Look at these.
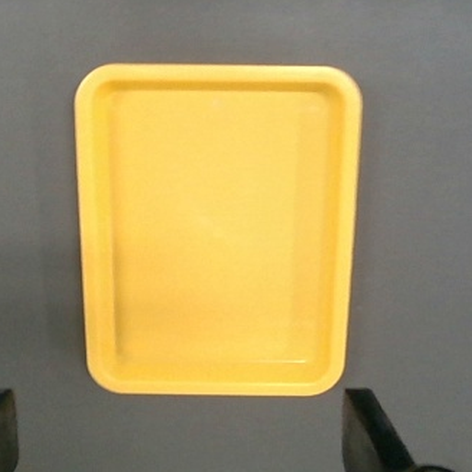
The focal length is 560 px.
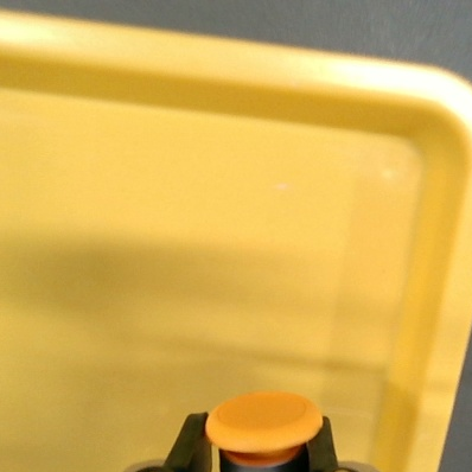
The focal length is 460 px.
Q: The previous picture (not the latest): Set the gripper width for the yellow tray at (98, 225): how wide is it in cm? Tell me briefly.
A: roughly 27.1 centimetres
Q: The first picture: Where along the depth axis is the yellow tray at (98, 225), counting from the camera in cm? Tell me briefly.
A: It's roughly 55.5 centimetres from the lens.
